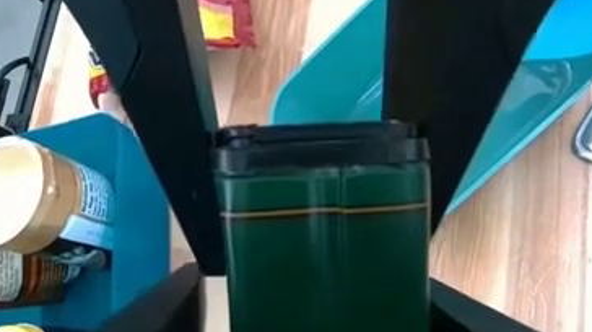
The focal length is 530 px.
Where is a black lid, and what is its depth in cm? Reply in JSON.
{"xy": [356, 144], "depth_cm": 6.9}
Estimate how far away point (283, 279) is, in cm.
7.1
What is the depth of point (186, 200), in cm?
8.2
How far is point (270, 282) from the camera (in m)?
0.071
